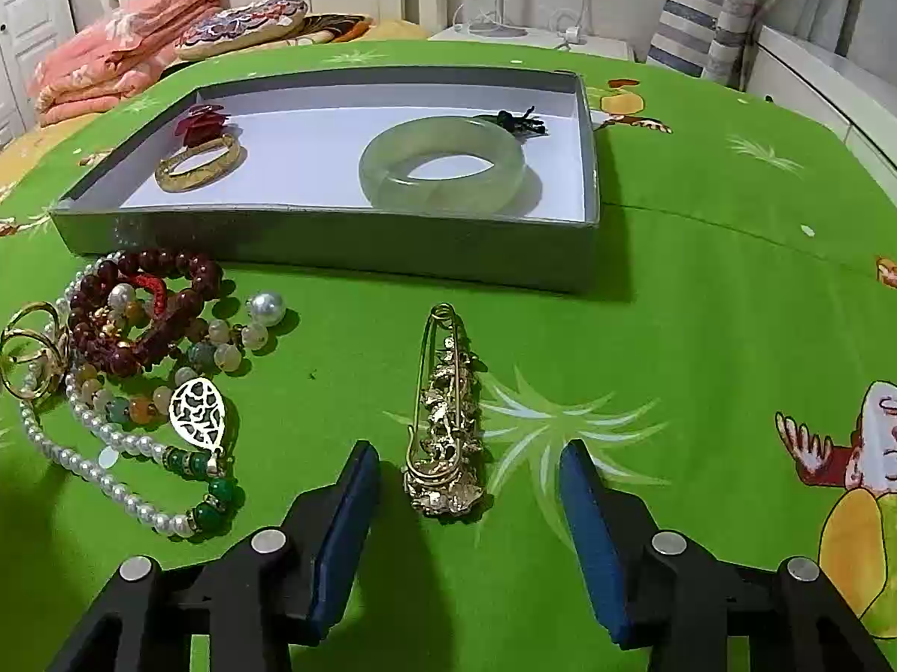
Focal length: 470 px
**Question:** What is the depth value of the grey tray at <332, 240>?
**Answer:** ~16.8 centimetres

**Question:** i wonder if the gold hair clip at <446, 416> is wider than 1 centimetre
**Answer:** Yes

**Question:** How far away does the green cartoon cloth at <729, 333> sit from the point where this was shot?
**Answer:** ~15.9 centimetres

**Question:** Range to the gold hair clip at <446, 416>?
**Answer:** ~13.4 centimetres

